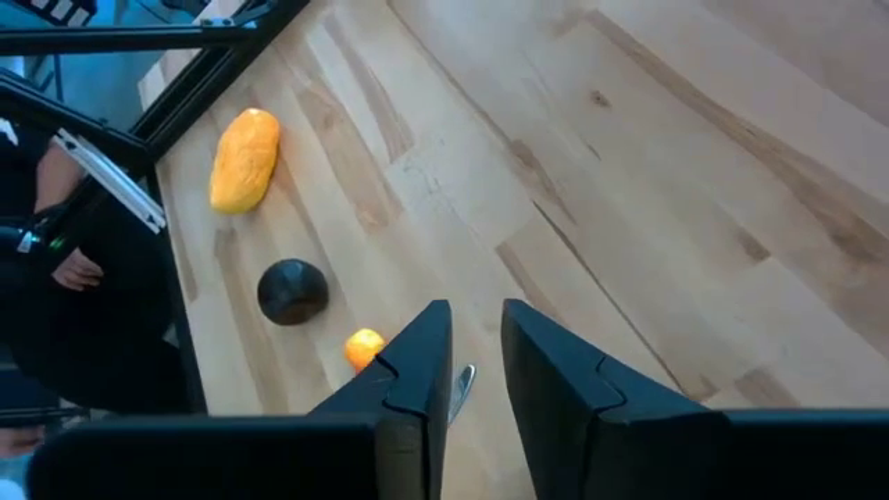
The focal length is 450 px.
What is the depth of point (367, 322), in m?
0.375
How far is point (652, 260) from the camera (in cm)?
28.6
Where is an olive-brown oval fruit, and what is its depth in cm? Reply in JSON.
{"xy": [292, 293], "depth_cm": 36.5}
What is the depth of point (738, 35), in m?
0.298
